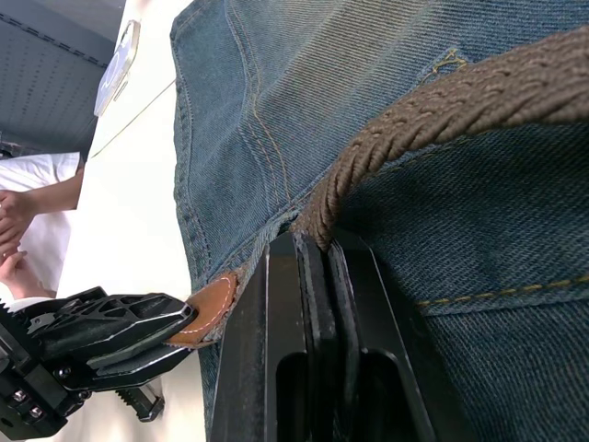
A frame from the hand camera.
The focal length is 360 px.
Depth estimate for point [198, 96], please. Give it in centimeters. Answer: 25.3 centimetres
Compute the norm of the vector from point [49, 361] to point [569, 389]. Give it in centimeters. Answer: 18.1 centimetres
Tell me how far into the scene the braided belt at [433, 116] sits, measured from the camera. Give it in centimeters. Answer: 7.3 centimetres
